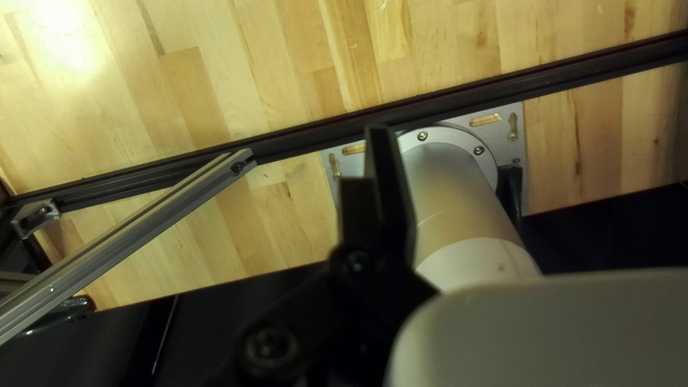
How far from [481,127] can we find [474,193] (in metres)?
0.109

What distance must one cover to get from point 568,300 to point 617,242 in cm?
63.7

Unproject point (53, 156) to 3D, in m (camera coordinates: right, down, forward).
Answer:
(-0.264, -0.033, 0.506)

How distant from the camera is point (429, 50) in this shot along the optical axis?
482mm

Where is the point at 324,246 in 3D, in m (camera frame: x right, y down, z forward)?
(-0.020, 0.053, 0.583)

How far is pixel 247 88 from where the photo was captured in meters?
0.486

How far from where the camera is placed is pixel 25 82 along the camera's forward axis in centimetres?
46.7

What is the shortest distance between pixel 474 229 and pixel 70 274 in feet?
0.903

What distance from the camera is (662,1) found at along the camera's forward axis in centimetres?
47.6

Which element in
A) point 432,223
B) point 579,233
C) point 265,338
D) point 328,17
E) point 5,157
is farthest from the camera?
point 579,233

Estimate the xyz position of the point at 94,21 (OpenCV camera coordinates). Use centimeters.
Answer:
(-20.1, -13.8, 44.5)

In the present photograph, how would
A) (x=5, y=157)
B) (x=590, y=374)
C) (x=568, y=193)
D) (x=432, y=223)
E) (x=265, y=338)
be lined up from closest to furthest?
(x=590, y=374), (x=265, y=338), (x=432, y=223), (x=5, y=157), (x=568, y=193)

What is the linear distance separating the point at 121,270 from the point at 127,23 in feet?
0.847

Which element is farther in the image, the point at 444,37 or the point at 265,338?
the point at 444,37

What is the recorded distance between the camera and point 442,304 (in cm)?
7.7

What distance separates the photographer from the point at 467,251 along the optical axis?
14.99 inches

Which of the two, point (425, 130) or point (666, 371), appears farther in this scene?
point (425, 130)

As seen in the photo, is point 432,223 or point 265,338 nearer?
point 265,338

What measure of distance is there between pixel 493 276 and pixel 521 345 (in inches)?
11.70

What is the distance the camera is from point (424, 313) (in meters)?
0.077

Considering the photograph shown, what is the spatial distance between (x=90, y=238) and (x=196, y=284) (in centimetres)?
11.8

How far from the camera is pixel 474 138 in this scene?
1.687ft

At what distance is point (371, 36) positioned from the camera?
1.546ft
